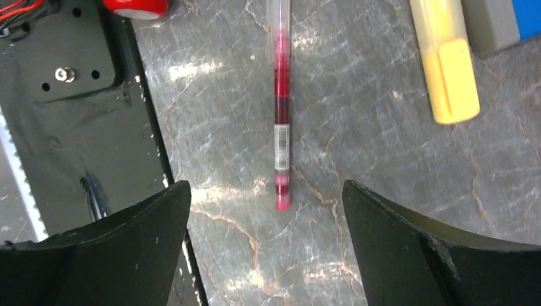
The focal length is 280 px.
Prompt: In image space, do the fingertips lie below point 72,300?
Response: no

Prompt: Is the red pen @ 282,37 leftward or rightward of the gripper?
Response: right

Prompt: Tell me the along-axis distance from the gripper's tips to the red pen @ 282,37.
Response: 8.3 centimetres

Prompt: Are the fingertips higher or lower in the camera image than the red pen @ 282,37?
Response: lower

